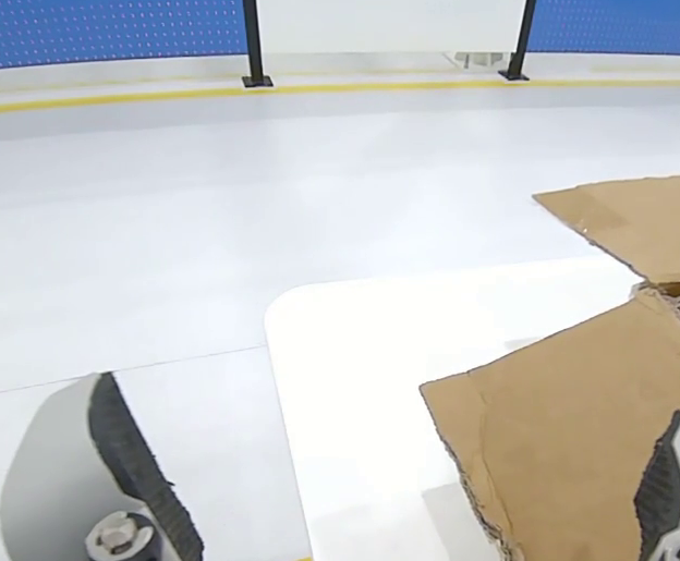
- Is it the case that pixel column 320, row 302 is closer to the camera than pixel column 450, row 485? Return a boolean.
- False
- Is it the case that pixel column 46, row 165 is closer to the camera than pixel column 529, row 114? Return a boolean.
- True
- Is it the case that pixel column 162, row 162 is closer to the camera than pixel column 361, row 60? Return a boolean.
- True
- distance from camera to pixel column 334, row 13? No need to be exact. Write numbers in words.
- Two hundred seventy-seven centimetres
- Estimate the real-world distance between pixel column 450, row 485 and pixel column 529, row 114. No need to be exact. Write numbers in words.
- Two hundred seventy-three centimetres
